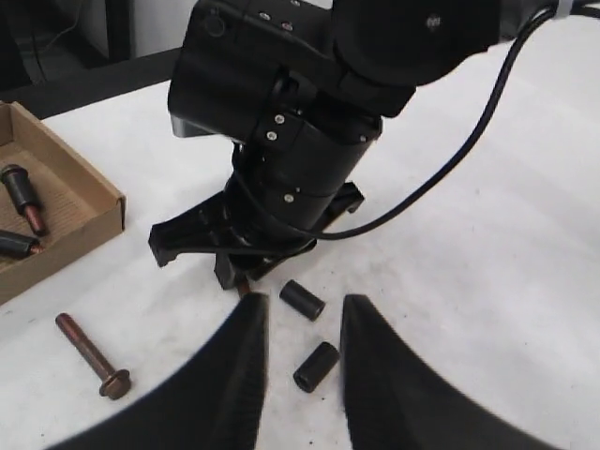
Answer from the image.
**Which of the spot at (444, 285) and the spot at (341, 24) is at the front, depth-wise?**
spot at (341, 24)

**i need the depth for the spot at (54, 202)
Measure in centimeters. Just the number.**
39.2

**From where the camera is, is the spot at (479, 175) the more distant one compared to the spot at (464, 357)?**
Yes

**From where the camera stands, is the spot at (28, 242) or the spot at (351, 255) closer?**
spot at (28, 242)

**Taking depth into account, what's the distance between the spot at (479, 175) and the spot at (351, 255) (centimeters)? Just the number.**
21.5

